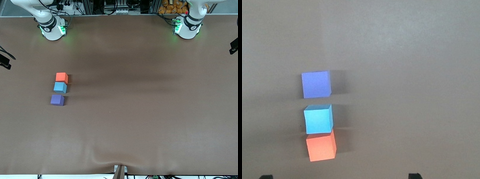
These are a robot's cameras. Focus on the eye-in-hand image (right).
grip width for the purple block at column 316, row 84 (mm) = 68
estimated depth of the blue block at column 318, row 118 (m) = 0.549
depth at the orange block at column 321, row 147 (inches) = 22.1
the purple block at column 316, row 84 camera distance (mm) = 534
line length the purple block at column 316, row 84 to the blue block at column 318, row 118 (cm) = 8.4
